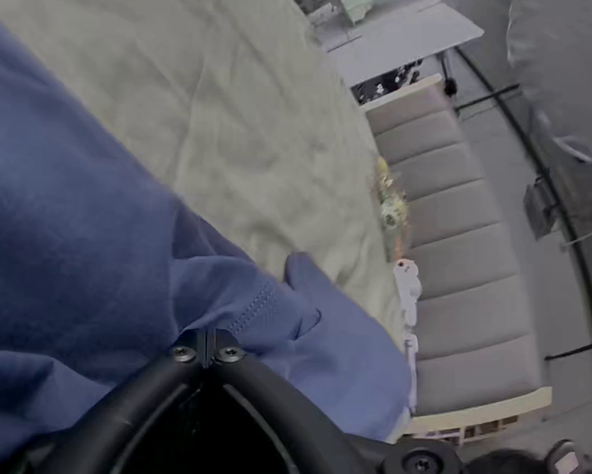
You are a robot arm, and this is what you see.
Pixel 463,241 sits eighty-four centimetres from the camera.
Between pixel 461,177 and pixel 443,286, the distance is thirty-three centimetres.
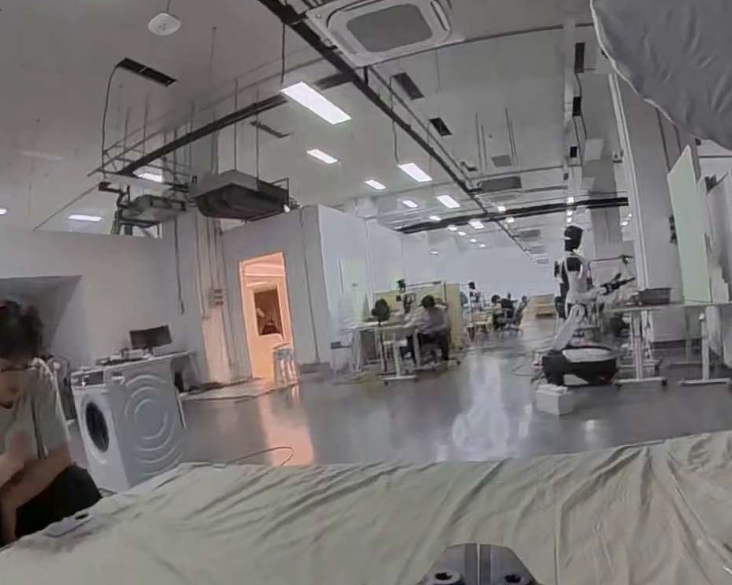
Pixel 493,9 sits five hundred fifty-eight centimetres from the camera.
Between pixel 268,470 and pixel 265,275, the distance is seven hundred twenty centimetres.
